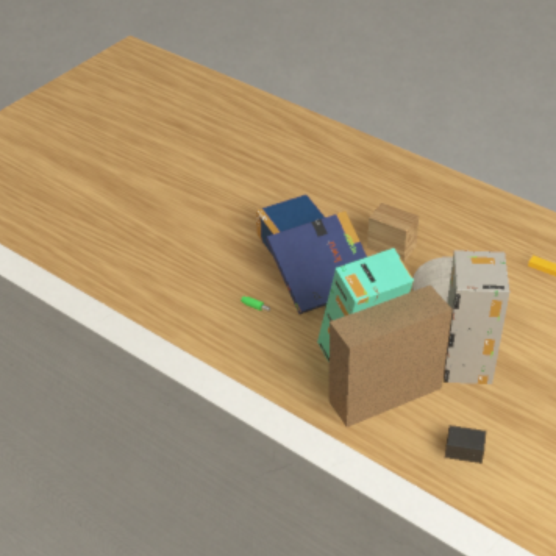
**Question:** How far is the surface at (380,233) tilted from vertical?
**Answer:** 0°

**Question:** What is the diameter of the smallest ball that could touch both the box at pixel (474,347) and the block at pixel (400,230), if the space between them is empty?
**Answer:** 144 mm

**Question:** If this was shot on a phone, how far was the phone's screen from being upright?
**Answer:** 43°

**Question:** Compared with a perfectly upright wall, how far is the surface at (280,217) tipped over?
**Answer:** 90°

